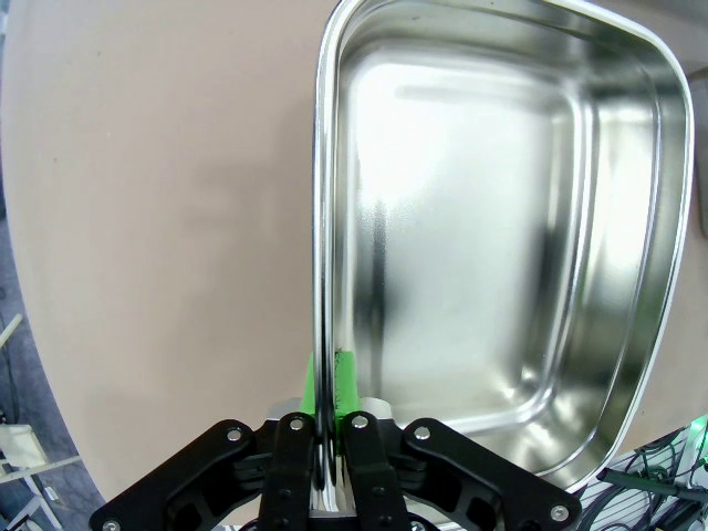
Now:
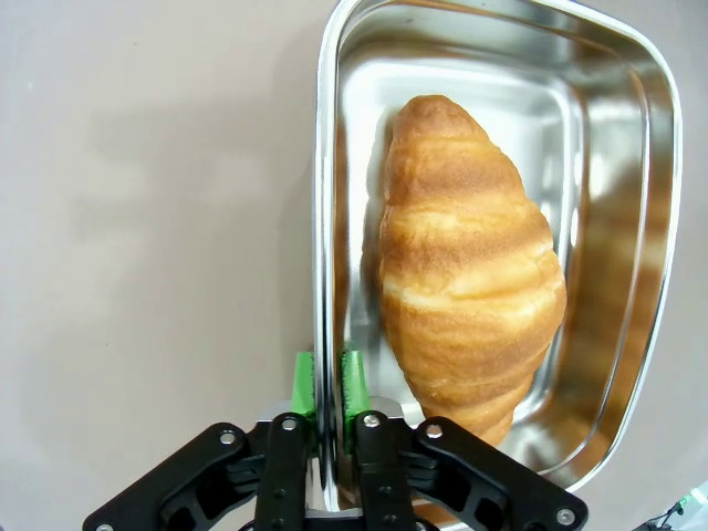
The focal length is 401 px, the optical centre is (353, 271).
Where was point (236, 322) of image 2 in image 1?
[225, 248]
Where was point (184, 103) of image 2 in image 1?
[189, 138]
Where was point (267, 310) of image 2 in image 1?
[240, 239]
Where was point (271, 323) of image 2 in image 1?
[243, 247]
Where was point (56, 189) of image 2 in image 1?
[129, 189]
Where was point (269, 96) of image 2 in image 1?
[229, 129]
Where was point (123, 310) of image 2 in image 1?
[167, 249]
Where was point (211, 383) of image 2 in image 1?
[215, 287]
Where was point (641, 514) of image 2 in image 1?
hidden
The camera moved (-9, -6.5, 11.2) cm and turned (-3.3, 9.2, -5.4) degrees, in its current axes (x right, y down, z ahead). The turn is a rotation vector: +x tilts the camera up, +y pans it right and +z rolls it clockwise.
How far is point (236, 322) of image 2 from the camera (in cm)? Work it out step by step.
In image 1: (225, 248)
Lens distortion: small
Without the rotation = (225, 248) rotated by (3.3, -9.2, 5.4) degrees = (153, 206)
Shift in y = 206 - 322 = -116 px
Pixels from centre = 206 - 271 = -65 px
Depth = (focal length * move down - pixels from centre * move ahead) / shift = (401 * (-6.5) - (-65) * 11.2) / (-116) = (-2606.5 - (-728)) / (-116) = -1878.5 / (-116) = 16.2 cm
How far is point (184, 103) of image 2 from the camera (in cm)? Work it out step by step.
In image 1: (189, 138)
Lens distortion: too large to triangulate
Depth by eye ≈ 13.0 cm
